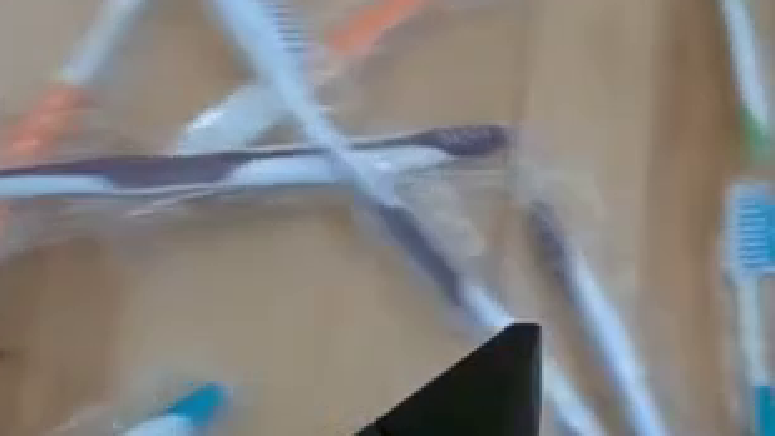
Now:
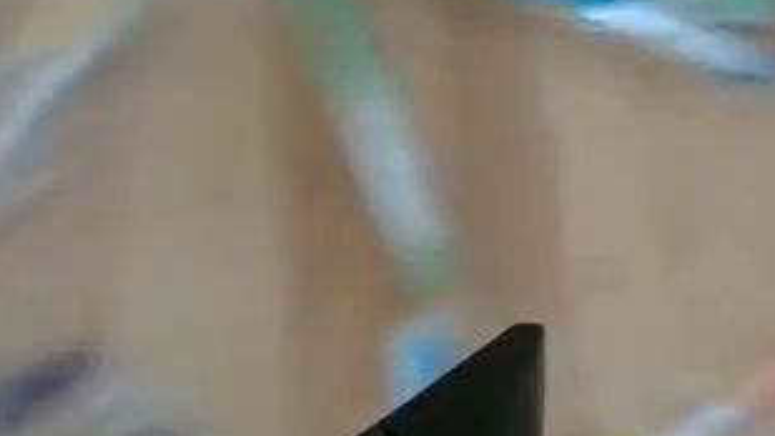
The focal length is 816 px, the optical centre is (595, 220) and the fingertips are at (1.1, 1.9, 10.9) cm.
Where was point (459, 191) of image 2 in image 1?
out of view
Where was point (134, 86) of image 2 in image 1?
out of view
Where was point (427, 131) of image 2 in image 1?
[773, 34]
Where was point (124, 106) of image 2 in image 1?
out of view
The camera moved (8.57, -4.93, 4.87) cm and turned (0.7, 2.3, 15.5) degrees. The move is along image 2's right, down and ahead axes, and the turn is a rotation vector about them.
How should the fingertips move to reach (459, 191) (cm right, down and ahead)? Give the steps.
Same point in image 1: out of view, so can't triangulate
Depth by eye ~ 24.8 cm
Right of the camera = (x - centre x) * depth / focal length = (459 - 595) * 24.8 / 816 = -4.1 cm
Down from the camera = (y - centre y) * depth / focal length = (191 - 220) * 24.8 / 816 = -0.9 cm
From the fingertips = (right, down, depth) - fingertips = (-4.1, -0.9, 24.8) - (1.1, 1.9, 10.9) = (-5.2, -2.8, 13.9) cm
Would the fingertips close on that exact spot? no
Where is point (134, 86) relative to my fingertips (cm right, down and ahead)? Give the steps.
Same point in image 1: out of view, so can't triangulate
Depth by eye ~ 22.9 cm
Right of the camera ~ -13.1 cm
Down from the camera ~ -3.8 cm
From the fingertips = (right, down, depth) - fingertips = (-13.1, -3.8, 22.9) - (1.1, 1.9, 10.9) = (-14.2, -5.7, 12.0) cm
Would the fingertips close on that exact spot? no
